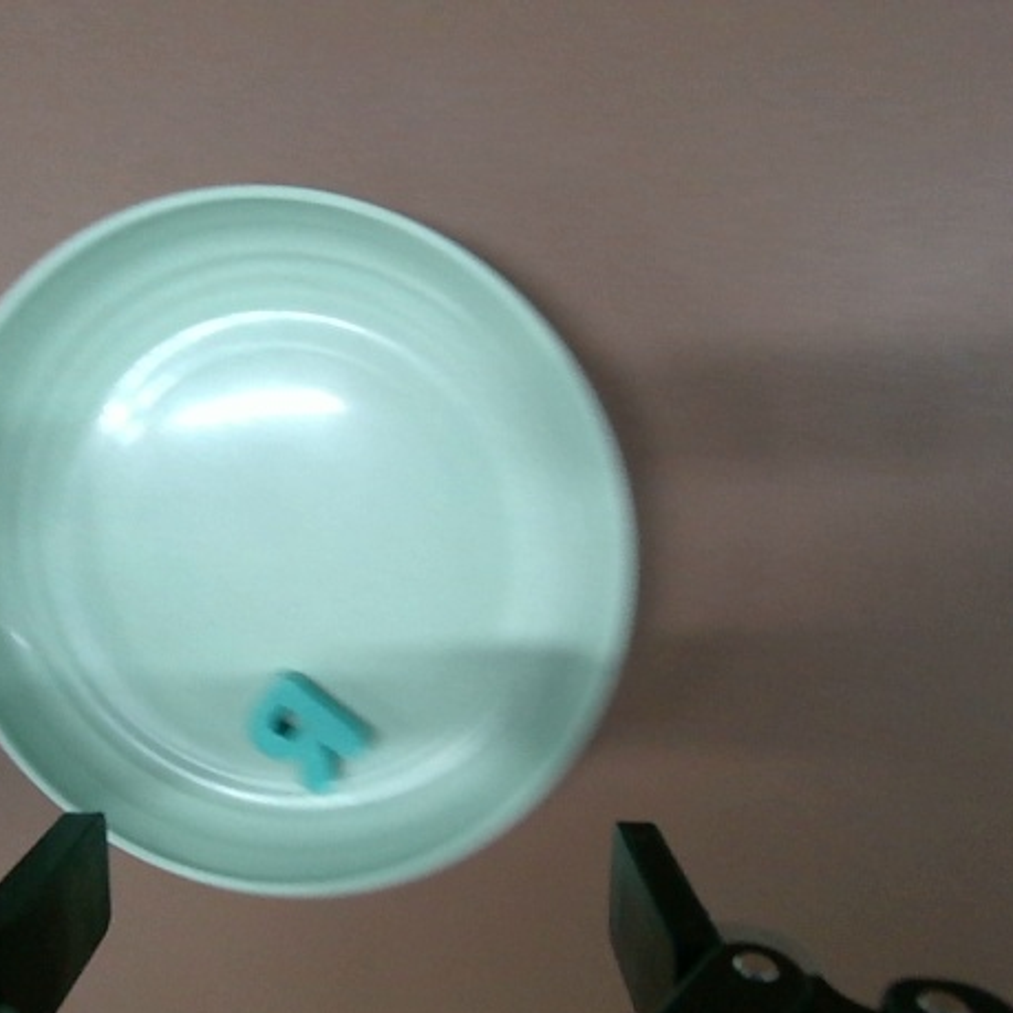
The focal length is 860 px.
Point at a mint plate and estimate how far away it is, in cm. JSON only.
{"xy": [254, 442], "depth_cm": 25.3}
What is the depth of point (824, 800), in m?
0.26
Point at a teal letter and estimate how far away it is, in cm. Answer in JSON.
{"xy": [303, 731], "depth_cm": 26.2}
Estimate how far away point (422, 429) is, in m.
0.24
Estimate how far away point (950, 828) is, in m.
0.25
